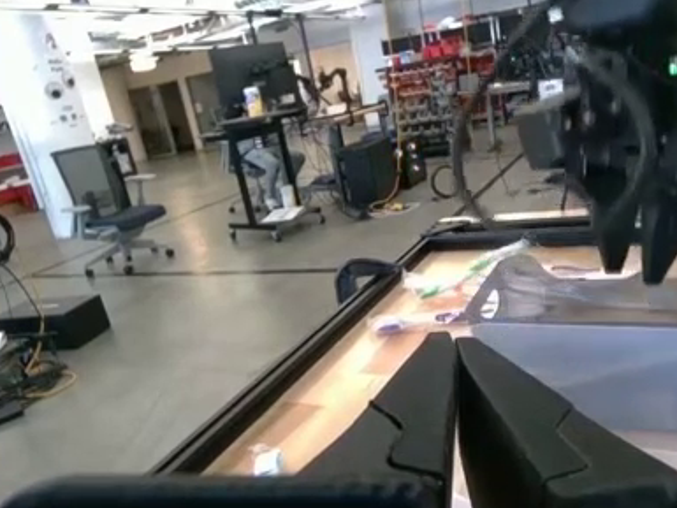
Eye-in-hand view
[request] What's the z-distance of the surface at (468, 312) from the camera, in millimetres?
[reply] 408
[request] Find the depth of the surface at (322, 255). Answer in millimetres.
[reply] 3438
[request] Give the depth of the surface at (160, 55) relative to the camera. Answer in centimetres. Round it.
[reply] 520
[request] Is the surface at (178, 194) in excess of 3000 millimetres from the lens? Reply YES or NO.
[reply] YES
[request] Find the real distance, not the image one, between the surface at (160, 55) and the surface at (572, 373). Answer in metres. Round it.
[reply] 5.45
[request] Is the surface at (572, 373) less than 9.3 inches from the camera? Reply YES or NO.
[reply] NO
